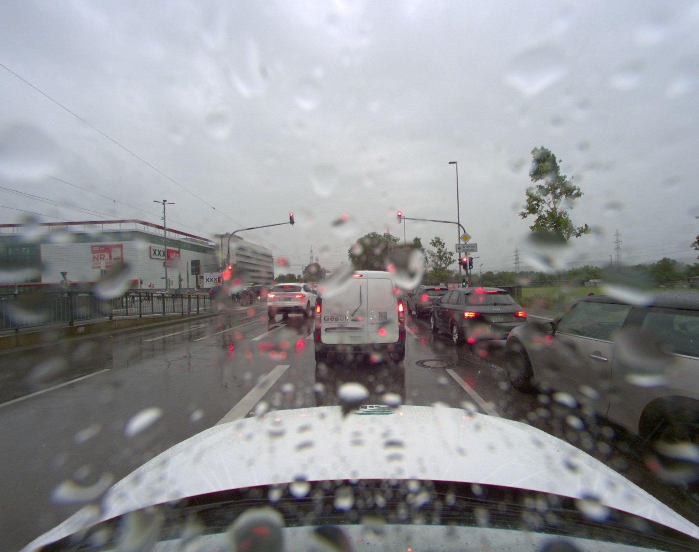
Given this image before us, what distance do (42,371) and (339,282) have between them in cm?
854

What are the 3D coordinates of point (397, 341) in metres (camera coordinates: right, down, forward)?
(0.90, 1.18, 5.81)

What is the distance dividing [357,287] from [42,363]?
28.7ft

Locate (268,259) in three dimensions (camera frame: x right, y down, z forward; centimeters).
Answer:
(-357, -73, 1459)

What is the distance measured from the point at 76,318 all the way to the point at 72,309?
0.29m

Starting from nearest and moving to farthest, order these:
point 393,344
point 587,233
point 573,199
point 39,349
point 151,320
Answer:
point 393,344, point 39,349, point 151,320, point 587,233, point 573,199

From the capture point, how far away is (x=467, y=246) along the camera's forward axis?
894 inches

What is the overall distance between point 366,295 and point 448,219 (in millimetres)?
18856

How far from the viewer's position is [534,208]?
1632 centimetres

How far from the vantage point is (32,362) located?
8345 mm

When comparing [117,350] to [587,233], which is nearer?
[117,350]

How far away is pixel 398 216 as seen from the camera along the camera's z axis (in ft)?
75.3

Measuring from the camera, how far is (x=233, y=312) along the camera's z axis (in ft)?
63.8

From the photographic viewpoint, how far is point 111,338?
33.5 ft

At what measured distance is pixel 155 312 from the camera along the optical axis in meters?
13.5

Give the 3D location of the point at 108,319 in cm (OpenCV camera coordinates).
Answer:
(-808, 147, 1124)

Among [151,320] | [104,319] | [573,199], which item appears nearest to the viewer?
[104,319]

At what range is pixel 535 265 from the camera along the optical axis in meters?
20.9

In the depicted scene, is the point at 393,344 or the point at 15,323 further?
the point at 15,323

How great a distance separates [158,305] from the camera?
44.6ft

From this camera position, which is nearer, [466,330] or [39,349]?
[466,330]

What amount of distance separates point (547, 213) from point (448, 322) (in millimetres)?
13152

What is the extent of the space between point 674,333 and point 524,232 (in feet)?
68.4
